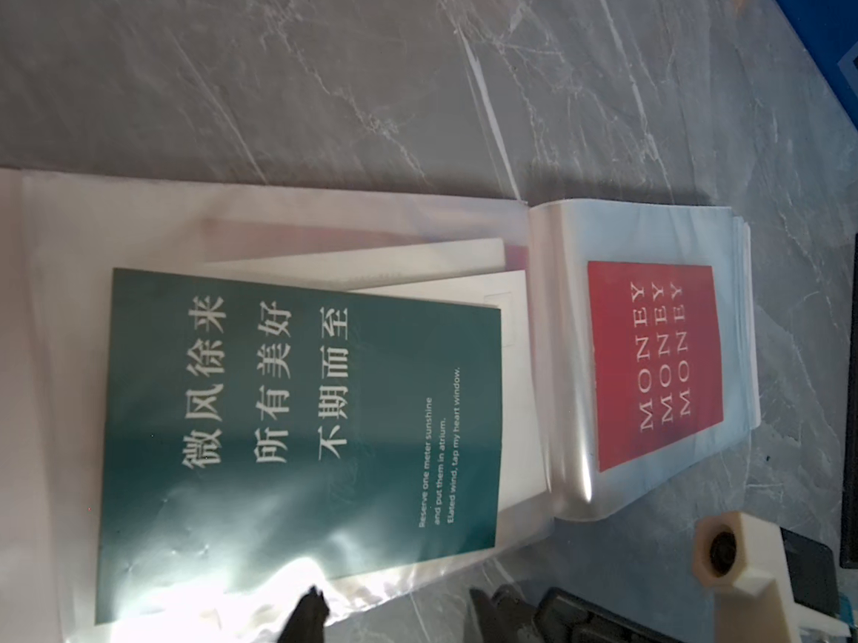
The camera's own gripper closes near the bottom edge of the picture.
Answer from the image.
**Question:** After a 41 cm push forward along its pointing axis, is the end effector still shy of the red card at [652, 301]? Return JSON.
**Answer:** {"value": false}

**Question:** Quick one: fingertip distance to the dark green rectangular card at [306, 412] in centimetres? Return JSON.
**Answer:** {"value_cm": 7.9}

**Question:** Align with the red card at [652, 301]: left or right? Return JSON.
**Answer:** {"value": "right"}

